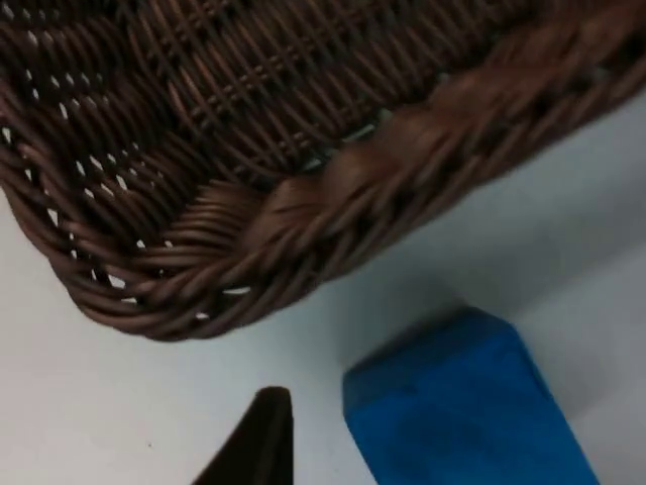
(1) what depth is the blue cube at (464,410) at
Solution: The depth of the blue cube at (464,410) is 157 millimeters.
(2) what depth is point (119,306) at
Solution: The depth of point (119,306) is 148 millimeters.
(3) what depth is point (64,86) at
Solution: The depth of point (64,86) is 166 millimeters.
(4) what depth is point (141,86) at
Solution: The depth of point (141,86) is 192 millimeters.
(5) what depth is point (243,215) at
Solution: The depth of point (243,215) is 174 millimeters.
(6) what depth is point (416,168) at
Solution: The depth of point (416,168) is 145 millimeters.
